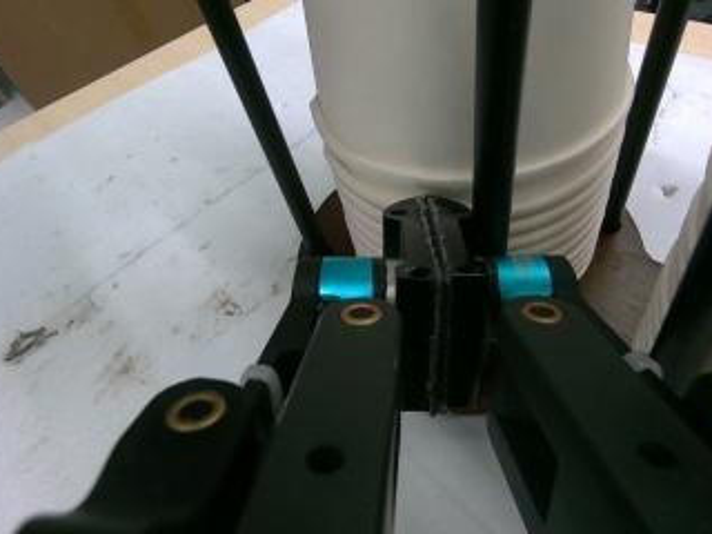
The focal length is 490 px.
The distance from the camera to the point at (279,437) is 5.3cm.
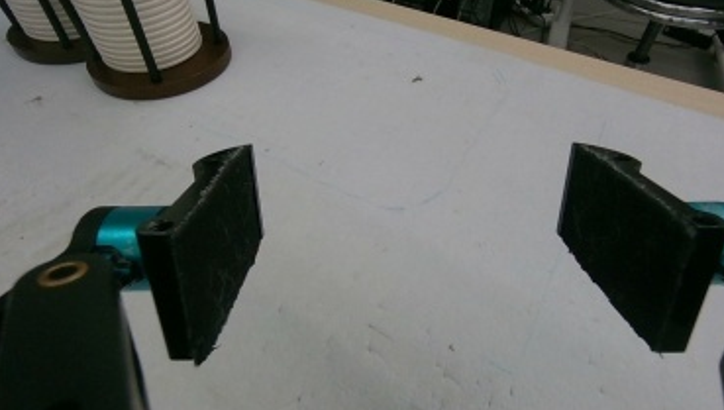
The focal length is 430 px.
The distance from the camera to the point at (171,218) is 7.6cm.
